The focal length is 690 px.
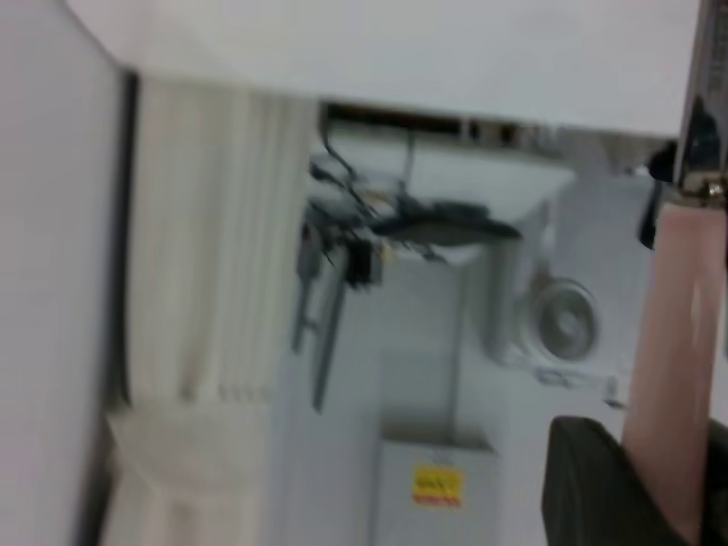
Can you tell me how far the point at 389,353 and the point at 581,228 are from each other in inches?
29.48

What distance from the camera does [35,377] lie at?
58.2 cm

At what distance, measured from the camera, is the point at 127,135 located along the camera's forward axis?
0.71 meters

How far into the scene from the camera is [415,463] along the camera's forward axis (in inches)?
89.01

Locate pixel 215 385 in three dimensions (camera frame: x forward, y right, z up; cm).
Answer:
(73.6, -15.1, -11.3)

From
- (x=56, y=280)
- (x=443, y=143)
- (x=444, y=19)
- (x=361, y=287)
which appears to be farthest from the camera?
(x=361, y=287)

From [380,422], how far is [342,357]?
246 millimetres

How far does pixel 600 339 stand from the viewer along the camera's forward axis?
2.23 m

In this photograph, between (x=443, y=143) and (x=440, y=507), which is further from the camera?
(x=440, y=507)

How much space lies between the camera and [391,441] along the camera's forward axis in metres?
2.27

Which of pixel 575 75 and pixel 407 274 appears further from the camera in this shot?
pixel 407 274

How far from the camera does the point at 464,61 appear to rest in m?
0.56

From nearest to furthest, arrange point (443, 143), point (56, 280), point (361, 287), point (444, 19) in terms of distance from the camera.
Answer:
point (444, 19) → point (56, 280) → point (443, 143) → point (361, 287)

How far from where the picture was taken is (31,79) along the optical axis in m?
0.53

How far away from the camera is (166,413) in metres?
0.73

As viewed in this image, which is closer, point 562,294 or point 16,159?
point 16,159

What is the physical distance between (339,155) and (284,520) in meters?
1.41

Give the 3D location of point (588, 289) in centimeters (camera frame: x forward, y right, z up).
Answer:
(224.8, 74.6, -3.4)

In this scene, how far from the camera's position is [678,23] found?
46.2 centimetres

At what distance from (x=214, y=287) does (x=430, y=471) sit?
66.91 inches

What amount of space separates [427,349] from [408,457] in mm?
356

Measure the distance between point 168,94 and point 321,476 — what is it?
69.41 inches

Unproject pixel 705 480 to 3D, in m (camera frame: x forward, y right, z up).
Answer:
(0.111, 0.055, -0.032)
